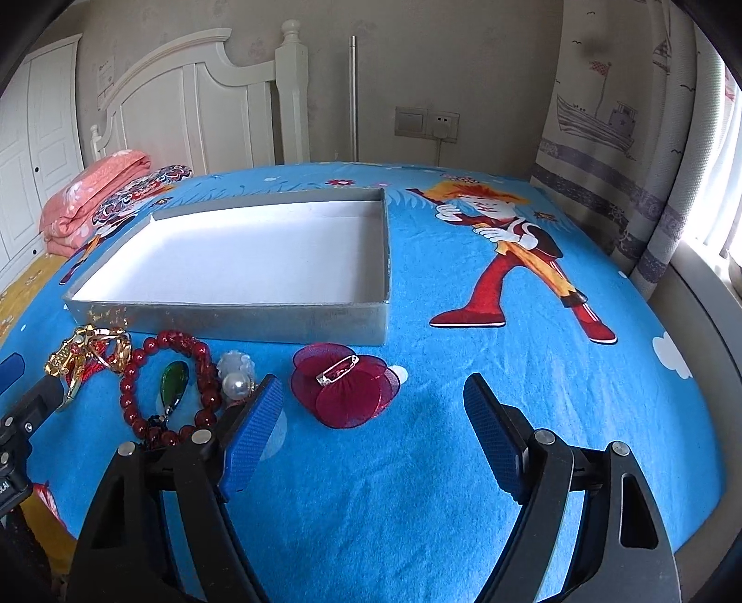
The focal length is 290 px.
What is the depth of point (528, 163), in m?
0.651
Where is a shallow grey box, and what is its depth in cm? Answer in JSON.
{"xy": [274, 266], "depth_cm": 21.8}
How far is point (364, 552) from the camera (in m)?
0.081
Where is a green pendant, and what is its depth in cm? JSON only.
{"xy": [174, 384], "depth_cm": 13.1}
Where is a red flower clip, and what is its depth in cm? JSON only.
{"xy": [346, 388], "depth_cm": 11.8}
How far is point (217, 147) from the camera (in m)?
0.804
